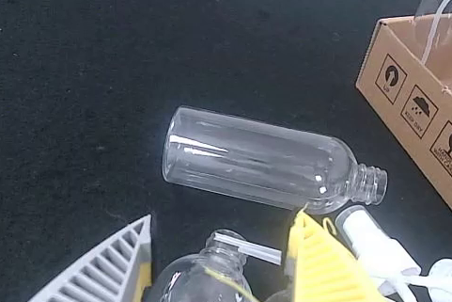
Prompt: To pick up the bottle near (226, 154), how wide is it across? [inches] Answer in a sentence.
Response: The width of the bottle near (226, 154) is 1.6 in.

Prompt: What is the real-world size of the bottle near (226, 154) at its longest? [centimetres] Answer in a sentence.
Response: The longest visible dimension of the bottle near (226, 154) is 11.7 cm.

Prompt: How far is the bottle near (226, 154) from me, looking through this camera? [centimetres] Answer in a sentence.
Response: The camera sees the bottle near (226, 154) at a depth of 22.5 cm.

